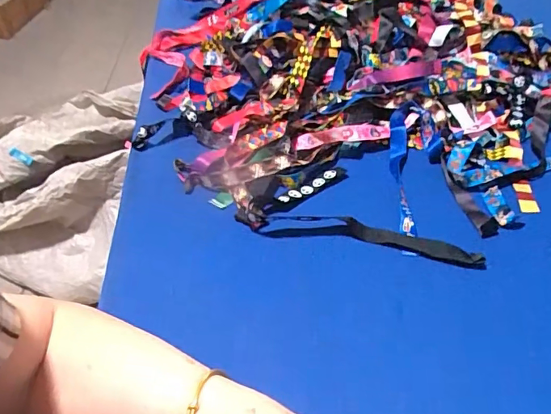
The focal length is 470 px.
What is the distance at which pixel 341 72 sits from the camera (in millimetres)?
688

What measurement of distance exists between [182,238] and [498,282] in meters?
0.338

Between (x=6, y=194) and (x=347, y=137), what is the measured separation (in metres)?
1.167

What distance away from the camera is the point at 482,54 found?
0.689 meters

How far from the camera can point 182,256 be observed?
0.524 meters

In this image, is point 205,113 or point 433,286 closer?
point 433,286

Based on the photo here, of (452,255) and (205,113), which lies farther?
(205,113)

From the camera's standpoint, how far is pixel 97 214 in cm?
125.8

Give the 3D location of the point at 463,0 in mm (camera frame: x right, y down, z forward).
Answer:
(295, -324, 736)

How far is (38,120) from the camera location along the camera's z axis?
1544 millimetres

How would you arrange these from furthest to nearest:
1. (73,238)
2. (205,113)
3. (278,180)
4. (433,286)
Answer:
(73,238) > (205,113) > (278,180) > (433,286)

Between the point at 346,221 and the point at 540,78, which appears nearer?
the point at 346,221

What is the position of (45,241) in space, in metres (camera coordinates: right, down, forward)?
(-0.660, 0.099, 1.346)

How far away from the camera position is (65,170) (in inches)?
45.34

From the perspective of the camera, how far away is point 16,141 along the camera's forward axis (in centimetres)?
139.6

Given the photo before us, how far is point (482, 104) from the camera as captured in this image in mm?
651

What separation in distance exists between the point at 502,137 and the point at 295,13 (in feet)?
1.107

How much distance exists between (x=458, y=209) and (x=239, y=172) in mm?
258

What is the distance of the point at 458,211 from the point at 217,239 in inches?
10.94

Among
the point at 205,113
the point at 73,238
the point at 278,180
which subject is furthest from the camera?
the point at 73,238

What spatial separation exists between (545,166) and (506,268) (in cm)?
18.4

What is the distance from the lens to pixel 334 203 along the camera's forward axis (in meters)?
0.540

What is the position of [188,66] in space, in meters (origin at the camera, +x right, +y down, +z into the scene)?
(-0.135, -0.217, 0.727)
